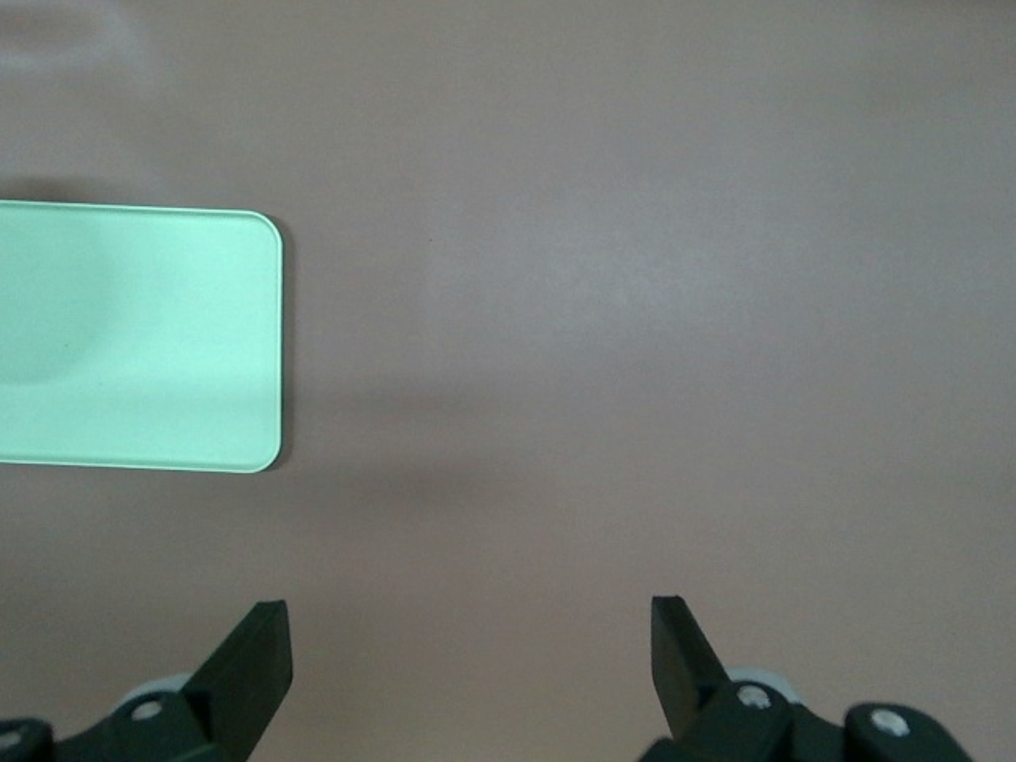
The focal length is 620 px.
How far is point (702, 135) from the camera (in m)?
0.606
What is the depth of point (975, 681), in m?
0.662
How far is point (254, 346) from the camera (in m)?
0.626
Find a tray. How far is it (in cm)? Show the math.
Pixel: (143, 313)
Endpoints: (137, 467), (142, 208)
Apparent size = √((142 − 137)² + (467 − 208)²) = 259 px
True size ≈ 26.5 cm
Distance = focal length × true size / apparent size = 620 × 26.5 / 259 = 63.4 cm
